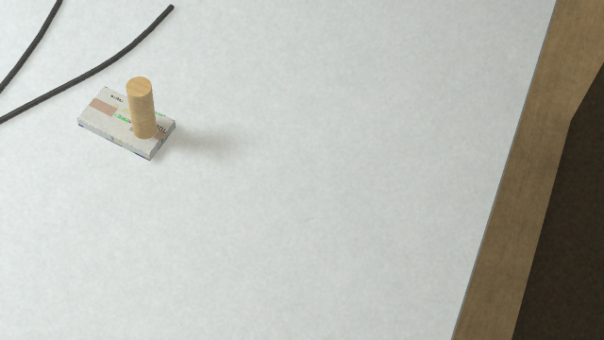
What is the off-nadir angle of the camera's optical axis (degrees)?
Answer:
32°
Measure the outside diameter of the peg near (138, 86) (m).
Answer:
0.02 m
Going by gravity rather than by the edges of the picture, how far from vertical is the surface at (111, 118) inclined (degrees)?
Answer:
90°
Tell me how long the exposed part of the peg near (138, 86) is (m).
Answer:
0.06 m
